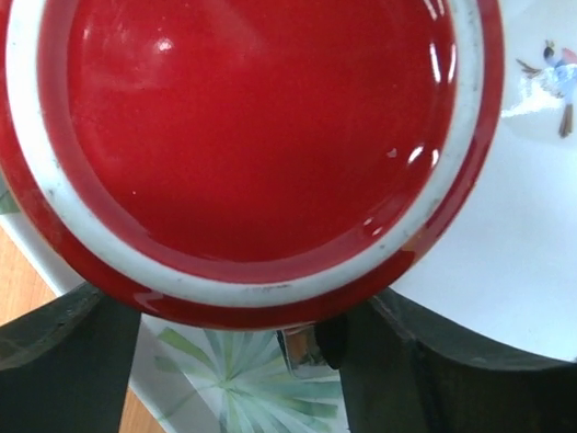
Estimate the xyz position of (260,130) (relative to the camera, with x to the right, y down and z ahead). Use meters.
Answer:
(-0.005, -0.015, 0.084)

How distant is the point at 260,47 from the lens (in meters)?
0.081

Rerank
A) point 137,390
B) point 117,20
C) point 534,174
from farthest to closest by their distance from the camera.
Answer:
point 534,174 → point 137,390 → point 117,20

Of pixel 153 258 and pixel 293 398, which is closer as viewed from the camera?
pixel 153 258

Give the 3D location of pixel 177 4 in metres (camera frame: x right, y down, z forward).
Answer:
(-0.019, -0.036, 0.078)

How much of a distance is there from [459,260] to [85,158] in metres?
0.137

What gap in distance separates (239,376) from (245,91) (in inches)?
4.69

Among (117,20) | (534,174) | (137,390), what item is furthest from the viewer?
(534,174)

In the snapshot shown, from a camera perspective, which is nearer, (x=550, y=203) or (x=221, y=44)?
(x=221, y=44)

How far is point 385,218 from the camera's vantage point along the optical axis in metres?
0.086

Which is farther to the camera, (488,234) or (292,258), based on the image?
(488,234)

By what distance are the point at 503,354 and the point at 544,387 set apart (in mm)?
33

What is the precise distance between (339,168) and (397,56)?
0.070 ft

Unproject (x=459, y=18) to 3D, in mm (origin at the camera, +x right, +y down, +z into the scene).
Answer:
(28, -33, 81)

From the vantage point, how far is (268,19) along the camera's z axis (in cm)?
8.1

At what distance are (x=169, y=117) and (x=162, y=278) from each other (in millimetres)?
28

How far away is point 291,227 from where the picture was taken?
87 mm

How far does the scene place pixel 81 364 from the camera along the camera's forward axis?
0.091 metres

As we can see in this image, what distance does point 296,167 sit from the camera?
8.5 centimetres

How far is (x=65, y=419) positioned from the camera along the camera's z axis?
0.083m

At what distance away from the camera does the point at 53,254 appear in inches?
5.57

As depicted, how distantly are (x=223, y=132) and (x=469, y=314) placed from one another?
13.2 cm

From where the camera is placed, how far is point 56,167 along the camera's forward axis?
0.244 ft
